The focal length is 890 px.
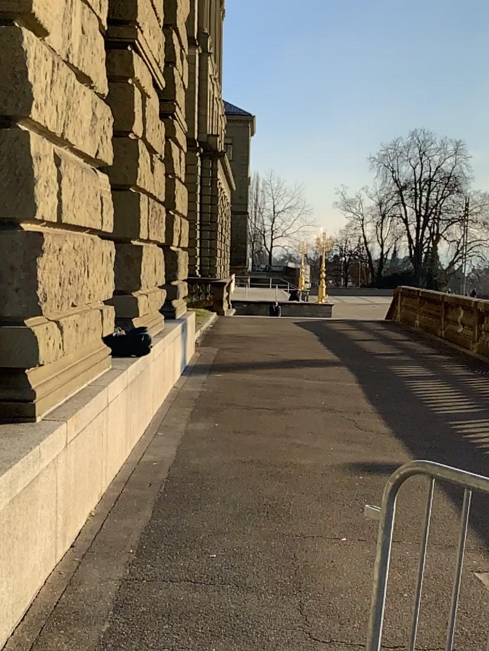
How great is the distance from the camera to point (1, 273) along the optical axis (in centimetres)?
463

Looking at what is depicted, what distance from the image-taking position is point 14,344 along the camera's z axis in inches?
185

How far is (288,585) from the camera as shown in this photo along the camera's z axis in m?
4.31

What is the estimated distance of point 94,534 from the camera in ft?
16.1

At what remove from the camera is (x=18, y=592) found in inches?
137

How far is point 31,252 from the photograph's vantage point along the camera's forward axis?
471 centimetres

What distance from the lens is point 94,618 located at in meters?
3.86

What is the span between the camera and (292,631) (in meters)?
3.81
